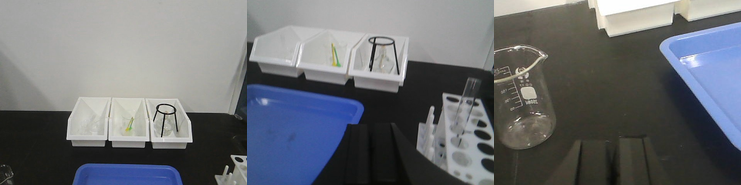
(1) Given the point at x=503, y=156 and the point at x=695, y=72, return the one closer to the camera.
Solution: The point at x=503, y=156.
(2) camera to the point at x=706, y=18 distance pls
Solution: 57.1 centimeters.
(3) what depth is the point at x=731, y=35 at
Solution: 45.2 centimeters.
